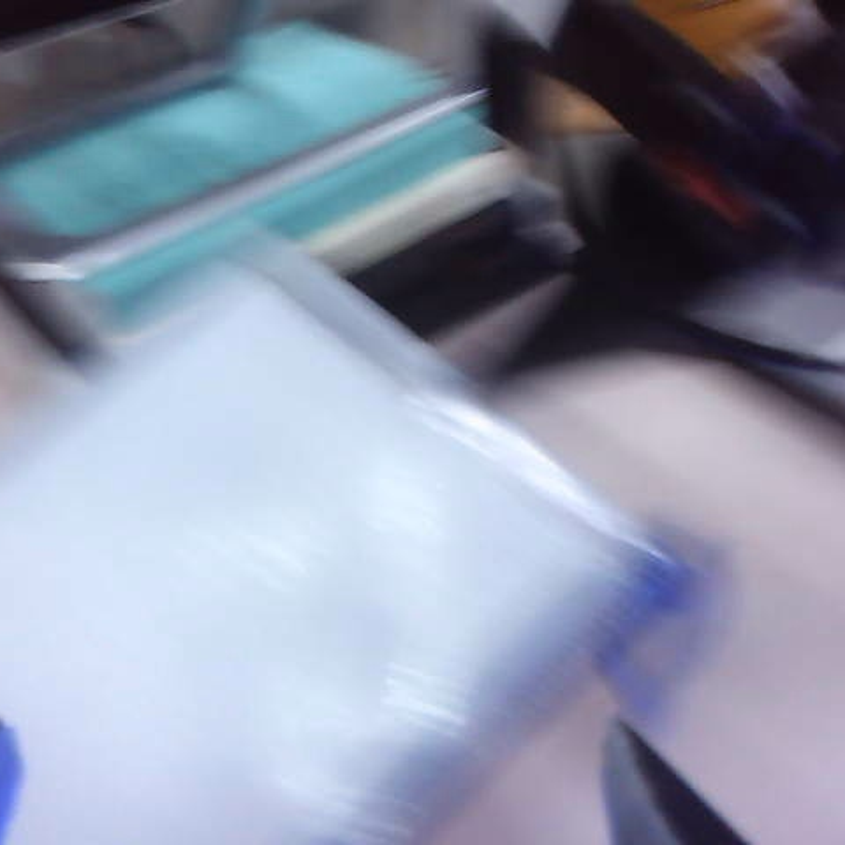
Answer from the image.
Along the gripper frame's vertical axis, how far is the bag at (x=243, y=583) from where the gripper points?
Down 15.3 cm.
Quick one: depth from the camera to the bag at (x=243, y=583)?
~35.2 cm.
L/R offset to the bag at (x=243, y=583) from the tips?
Left 5.3 cm.
